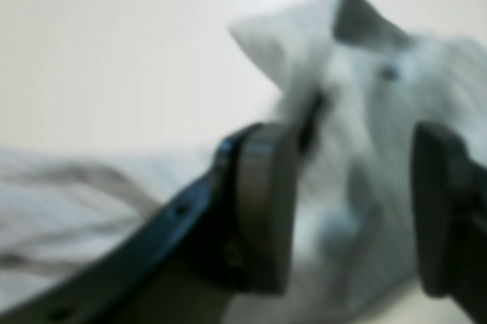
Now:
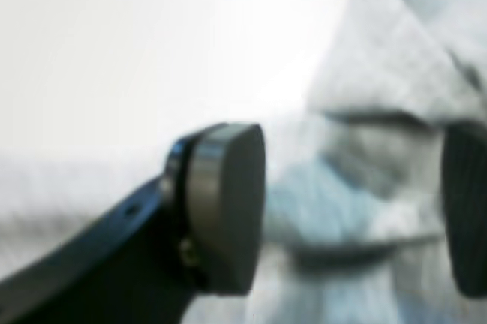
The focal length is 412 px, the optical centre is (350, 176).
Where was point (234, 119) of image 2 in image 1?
hidden
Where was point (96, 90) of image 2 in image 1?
[145, 136]
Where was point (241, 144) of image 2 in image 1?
on the gripper
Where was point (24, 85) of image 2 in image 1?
[92, 124]
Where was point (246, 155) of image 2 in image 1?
on the gripper
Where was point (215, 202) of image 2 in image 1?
moved
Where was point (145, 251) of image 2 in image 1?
on the gripper
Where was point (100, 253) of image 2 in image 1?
on the gripper
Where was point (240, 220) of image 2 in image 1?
on the gripper
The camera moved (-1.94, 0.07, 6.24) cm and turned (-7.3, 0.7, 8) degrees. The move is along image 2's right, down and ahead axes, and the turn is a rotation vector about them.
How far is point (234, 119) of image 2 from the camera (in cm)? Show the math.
Match in image 1: hidden, so can't triangulate
Depth by eye ~ 17.2 cm
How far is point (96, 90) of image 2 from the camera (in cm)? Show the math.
Match in image 1: (145, 136)
Lens distortion: small
With the camera's turn undone = (145, 136) rotated by (7.3, -0.7, -8) degrees = (128, 112)
Disparity in x = 128 - 96 = 32 px
Pixels from centre = 128 - 350 = -222 px
Depth = (focal length * move right - pixels from centre * move ahead) / disparity = (412 * (-1.94) - (-222) * 6.24) / 32 = (-799.28 - (-1385.28)) / 32 = 586 / 32 = 18.3 cm
